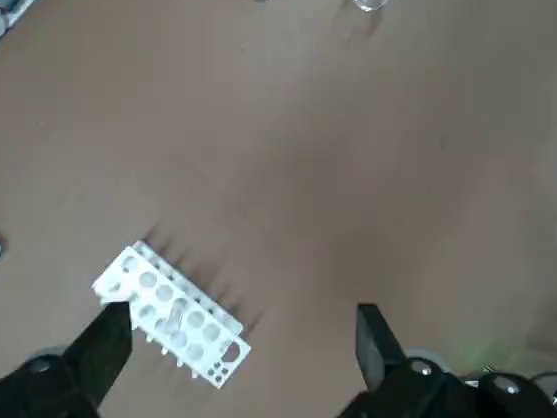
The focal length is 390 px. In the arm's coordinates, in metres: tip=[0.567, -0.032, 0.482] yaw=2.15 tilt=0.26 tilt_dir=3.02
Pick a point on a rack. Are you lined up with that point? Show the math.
Rack: pixel (176, 316)
Spot straight below the gripper: (217, 234)
Offset right in the picture ≈ -0.057 m
Offset up in the picture ≈ -0.105 m
Picture right, in the arm's axes = (cos(yaw), sin(yaw)) = (cos(2.15), sin(2.15)) = (-0.547, 0.837)
Picture up, in the arm's axes = (-sin(yaw), cos(yaw)) = (-0.837, -0.547)
Move = offset right × picture right + offset up × picture up = -0.057 × (-0.547, 0.837) + (-0.105) × (-0.837, -0.547) = (0.119, 0.010) m
Goal = tip + move = (0.567, -0.032) + (0.119, 0.010) = (0.686, -0.022) m
Distance to move = √(0.119² + 0.010²) = 0.119 m
Lined up (within 0.02 m)? 0.119 ≥ 0.02, so no
